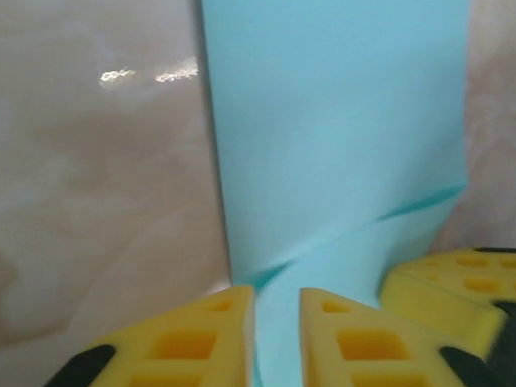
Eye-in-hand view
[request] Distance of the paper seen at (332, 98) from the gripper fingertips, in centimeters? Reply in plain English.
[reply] Measured at the fingertips, my distance to the paper seen at (332, 98) is 5.6 centimeters.
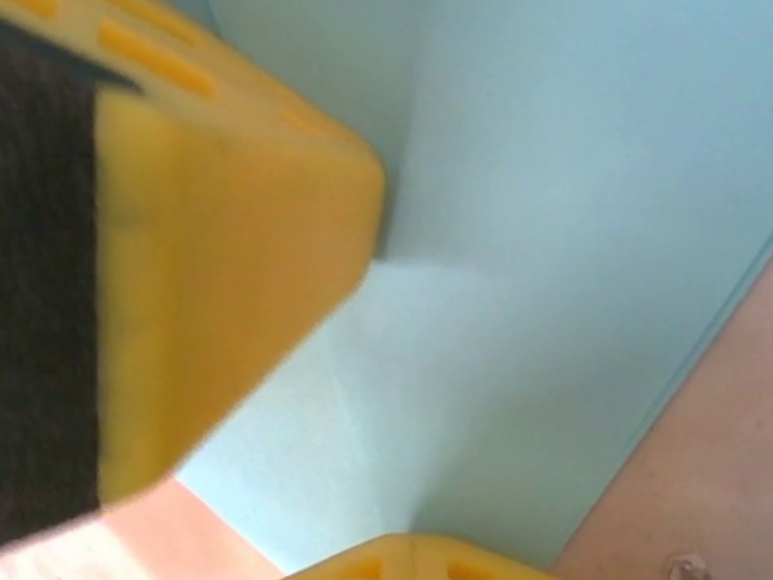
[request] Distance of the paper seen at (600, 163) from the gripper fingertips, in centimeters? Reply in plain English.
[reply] Measured at the fingertips, my distance to the paper seen at (600, 163) is 5.6 centimeters.
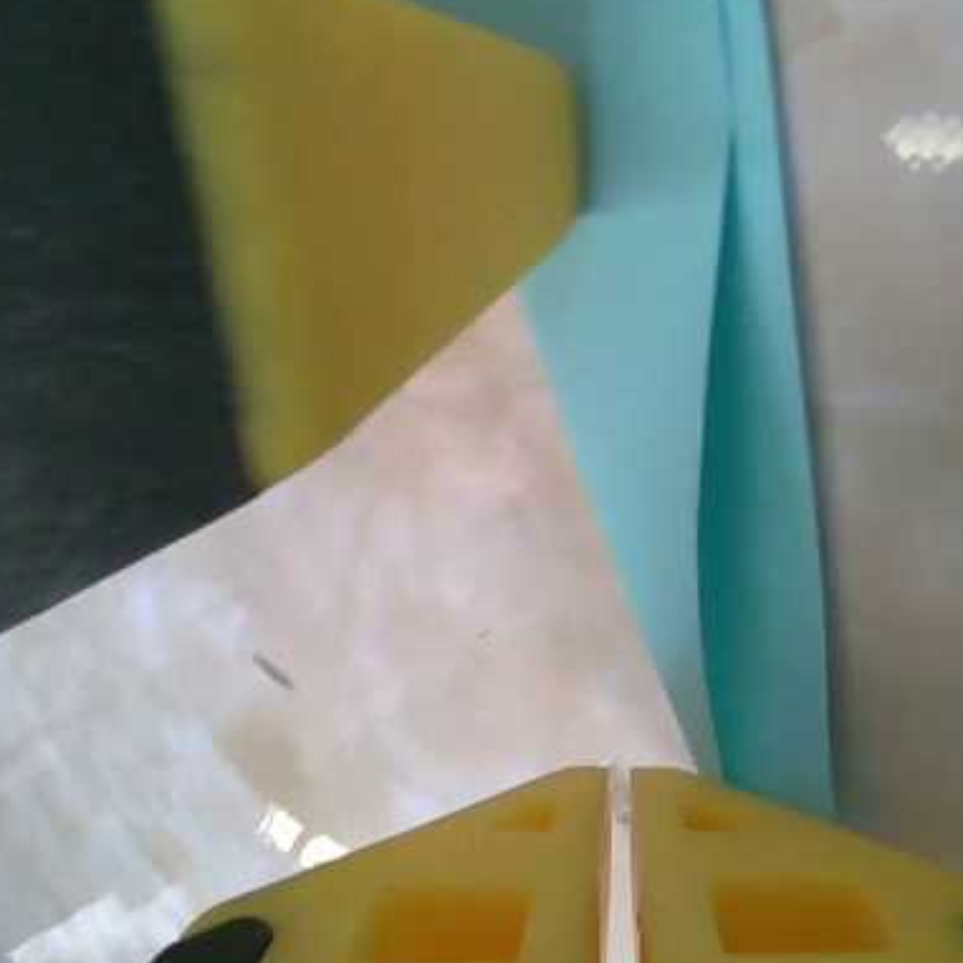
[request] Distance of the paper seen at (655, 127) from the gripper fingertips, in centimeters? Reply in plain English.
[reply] Measured at the fingertips, my distance to the paper seen at (655, 127) is 6.2 centimeters.
